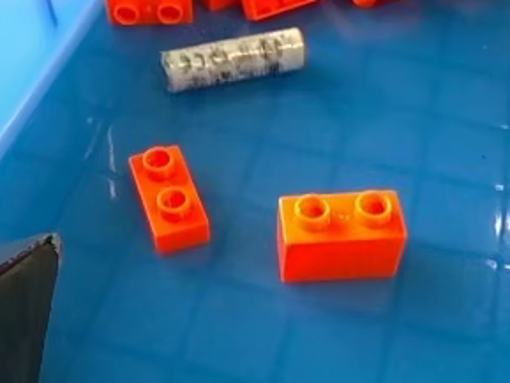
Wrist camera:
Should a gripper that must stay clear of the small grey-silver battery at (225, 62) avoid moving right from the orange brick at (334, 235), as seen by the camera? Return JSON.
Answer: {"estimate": "no"}
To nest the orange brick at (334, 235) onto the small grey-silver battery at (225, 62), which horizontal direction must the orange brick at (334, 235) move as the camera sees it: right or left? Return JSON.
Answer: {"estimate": "left"}
